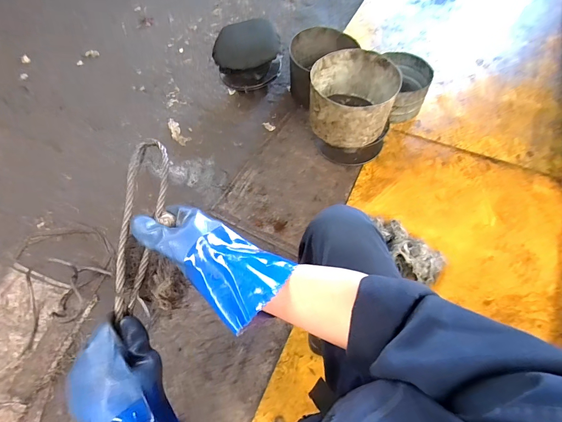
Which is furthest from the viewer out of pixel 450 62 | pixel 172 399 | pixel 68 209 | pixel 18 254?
pixel 450 62

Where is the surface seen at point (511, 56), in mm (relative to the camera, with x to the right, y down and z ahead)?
(1071, -719, 1513)

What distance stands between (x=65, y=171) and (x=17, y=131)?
1.005 feet

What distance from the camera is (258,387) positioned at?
819 mm

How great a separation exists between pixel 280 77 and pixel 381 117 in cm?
61.1

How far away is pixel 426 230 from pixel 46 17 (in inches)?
83.02

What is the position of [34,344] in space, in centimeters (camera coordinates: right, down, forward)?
(-68.9, 37.1, 86.8)

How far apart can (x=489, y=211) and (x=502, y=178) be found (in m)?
0.155

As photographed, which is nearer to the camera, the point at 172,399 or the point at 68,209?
the point at 172,399

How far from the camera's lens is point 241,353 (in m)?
0.860

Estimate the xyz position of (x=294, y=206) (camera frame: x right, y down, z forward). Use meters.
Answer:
(0.044, -0.016, 1.090)

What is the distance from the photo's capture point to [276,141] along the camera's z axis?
123.2 cm

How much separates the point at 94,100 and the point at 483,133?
1582 millimetres

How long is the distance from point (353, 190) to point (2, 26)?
1.978m

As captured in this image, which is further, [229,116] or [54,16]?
[54,16]

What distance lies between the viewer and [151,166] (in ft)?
3.891

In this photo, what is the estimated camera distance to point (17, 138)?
1204 millimetres

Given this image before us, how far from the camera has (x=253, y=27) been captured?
125.0cm

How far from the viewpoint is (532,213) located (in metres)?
1.037

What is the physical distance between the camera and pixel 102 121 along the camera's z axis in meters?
1.280

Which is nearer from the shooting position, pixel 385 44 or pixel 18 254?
pixel 18 254

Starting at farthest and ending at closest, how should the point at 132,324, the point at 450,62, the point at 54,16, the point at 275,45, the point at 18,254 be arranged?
the point at 54,16, the point at 450,62, the point at 275,45, the point at 18,254, the point at 132,324

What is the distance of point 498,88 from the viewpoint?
4.547 feet
